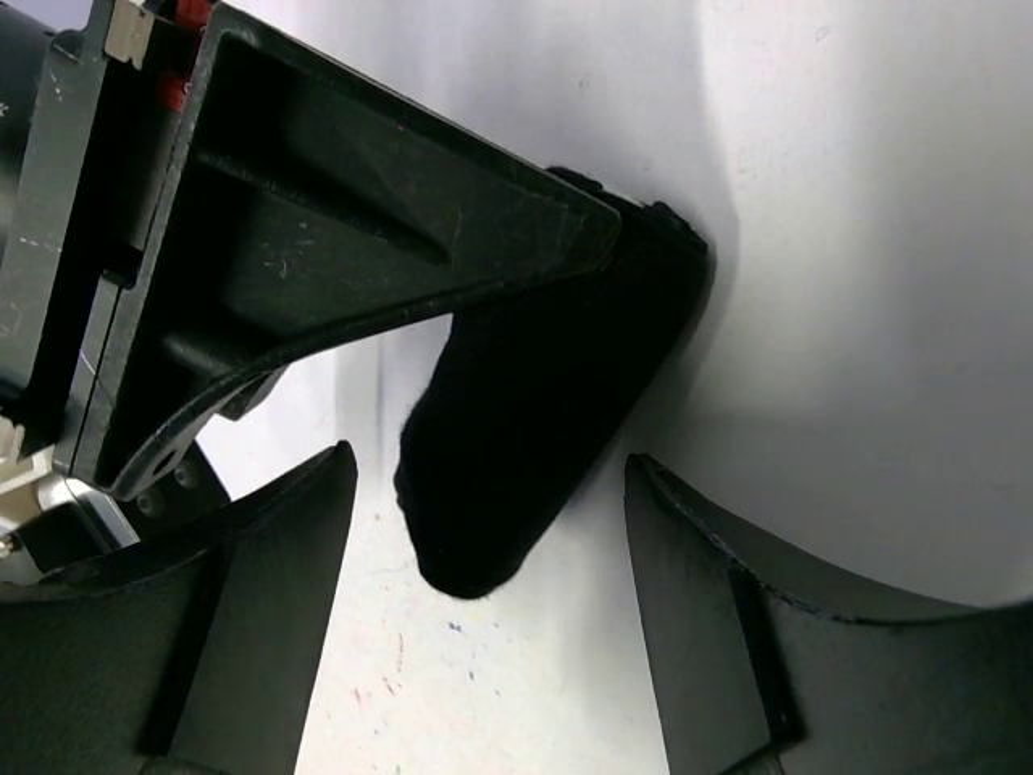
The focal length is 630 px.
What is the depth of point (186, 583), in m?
0.07
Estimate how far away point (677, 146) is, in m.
0.15
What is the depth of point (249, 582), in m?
0.09
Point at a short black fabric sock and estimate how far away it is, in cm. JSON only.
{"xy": [543, 370], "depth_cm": 13.7}
